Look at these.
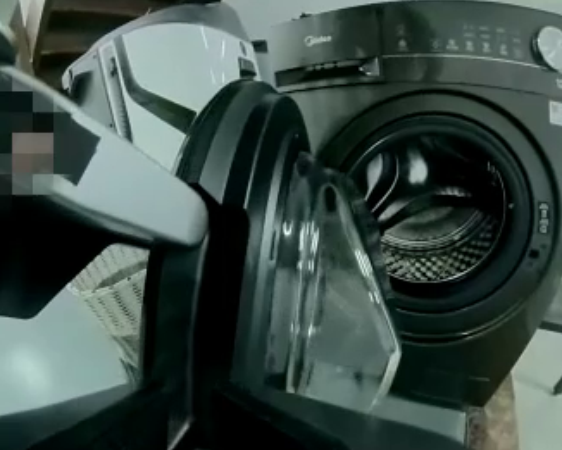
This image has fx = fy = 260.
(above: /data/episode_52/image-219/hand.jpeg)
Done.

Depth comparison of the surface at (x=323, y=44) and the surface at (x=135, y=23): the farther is the surface at (x=135, y=23).
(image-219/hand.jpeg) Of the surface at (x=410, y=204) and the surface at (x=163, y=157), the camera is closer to the surface at (x=163, y=157).
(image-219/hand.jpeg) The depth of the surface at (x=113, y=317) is 44.7 cm.
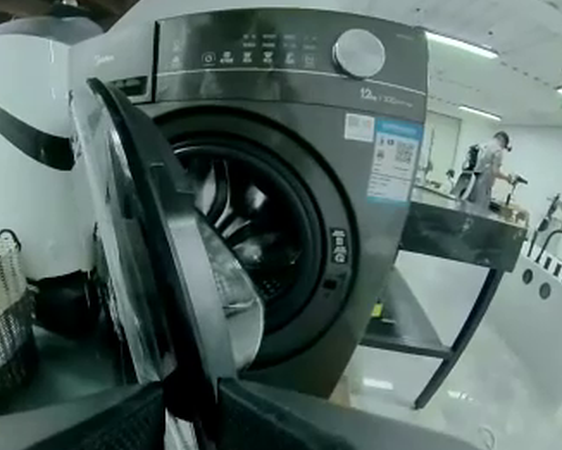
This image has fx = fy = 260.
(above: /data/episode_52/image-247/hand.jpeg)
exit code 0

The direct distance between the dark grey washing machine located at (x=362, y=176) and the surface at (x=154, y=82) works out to 33.0 cm.
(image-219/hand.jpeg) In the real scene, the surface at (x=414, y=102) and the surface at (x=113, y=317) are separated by 69.7 cm, point to point.
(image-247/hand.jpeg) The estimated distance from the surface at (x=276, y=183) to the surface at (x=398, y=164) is 17.2 cm.
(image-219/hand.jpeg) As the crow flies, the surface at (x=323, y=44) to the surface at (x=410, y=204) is 62.8 cm.
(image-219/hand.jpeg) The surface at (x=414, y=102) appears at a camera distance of 42.0 cm.
